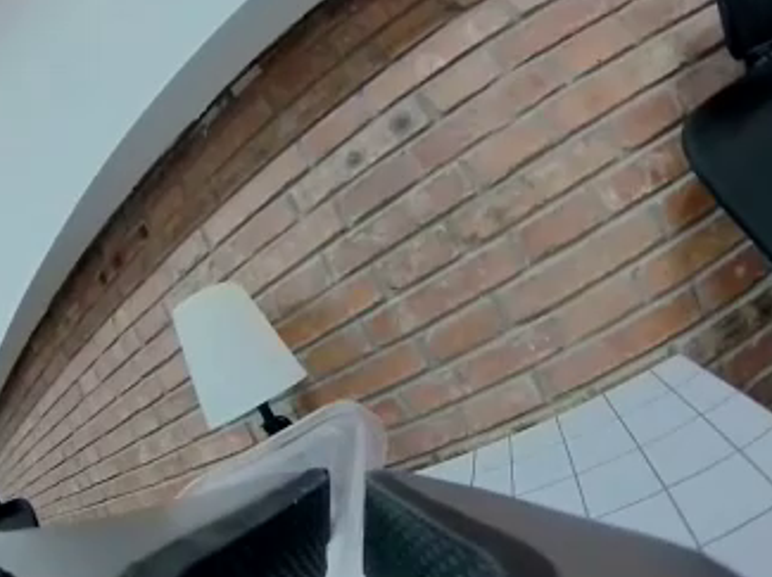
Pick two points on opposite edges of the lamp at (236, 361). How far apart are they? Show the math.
True span ≈ 13.9 cm
Edges: (190, 379), (283, 344)
Apparent span = sqrt((283 - 190)^2 + (379 - 344)^2) = 99 px
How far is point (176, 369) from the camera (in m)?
0.715
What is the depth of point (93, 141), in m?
0.544
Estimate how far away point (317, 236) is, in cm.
55.3
